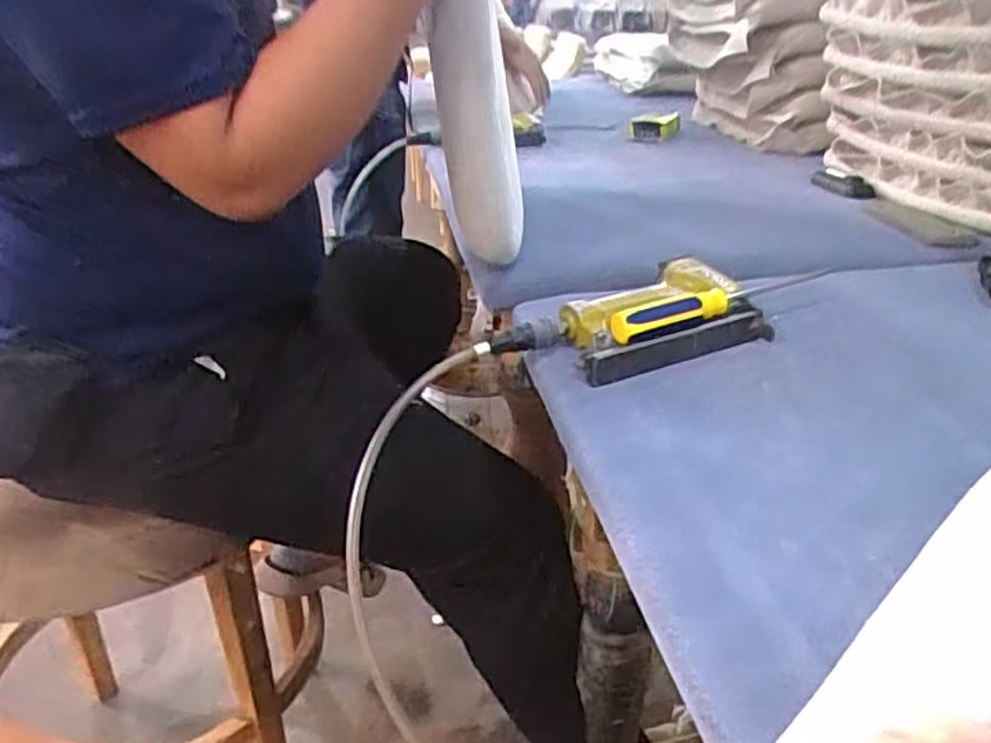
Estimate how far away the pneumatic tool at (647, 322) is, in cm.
67.0
